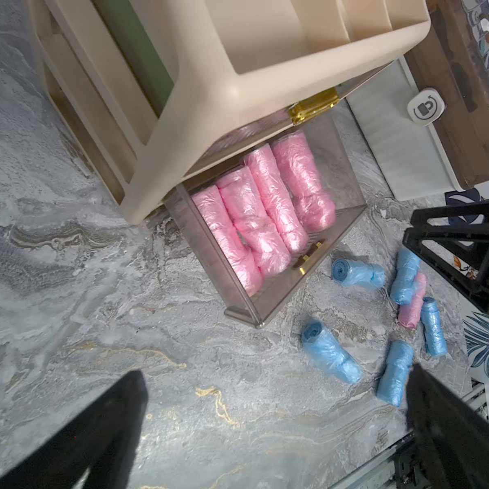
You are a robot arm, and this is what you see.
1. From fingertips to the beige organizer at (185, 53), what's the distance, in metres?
0.112 metres
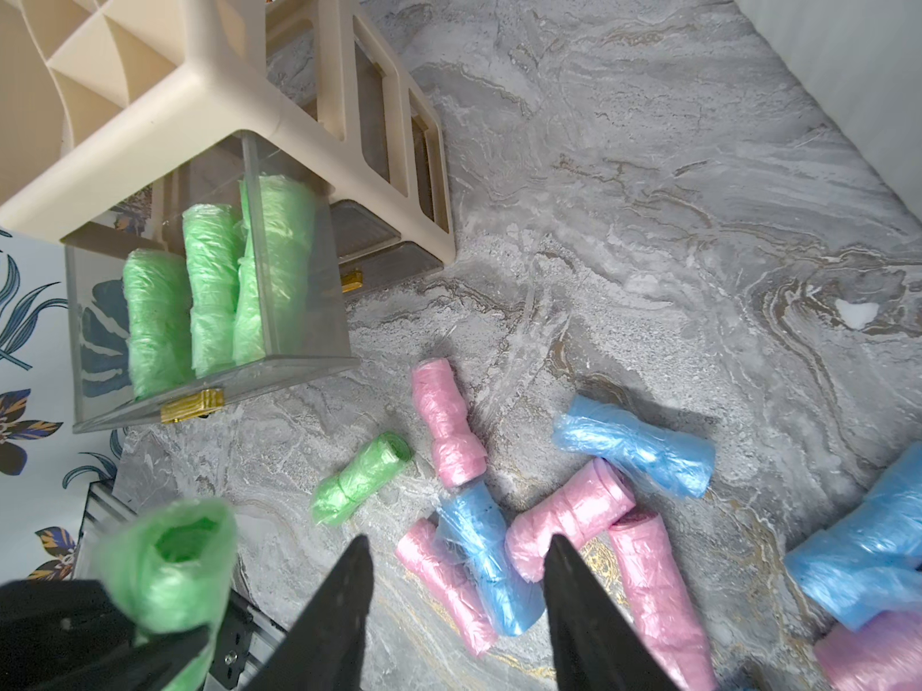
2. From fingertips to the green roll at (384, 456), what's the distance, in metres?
0.273 metres
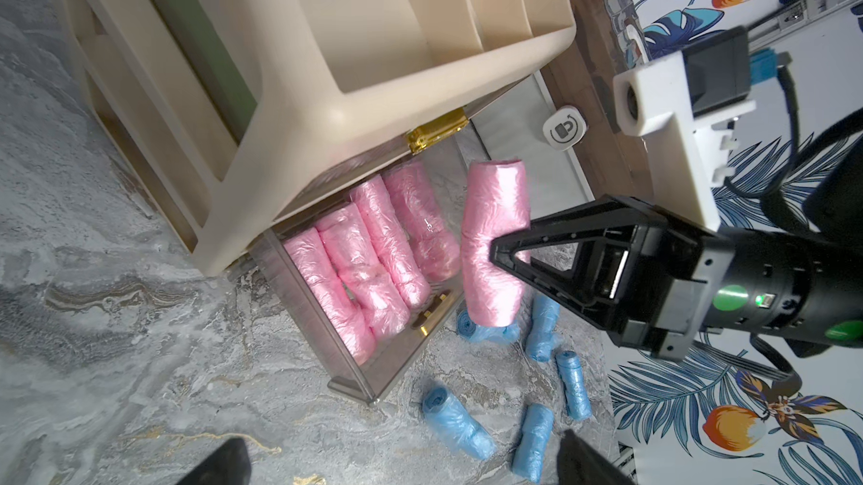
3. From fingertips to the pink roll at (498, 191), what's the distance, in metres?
0.162 metres
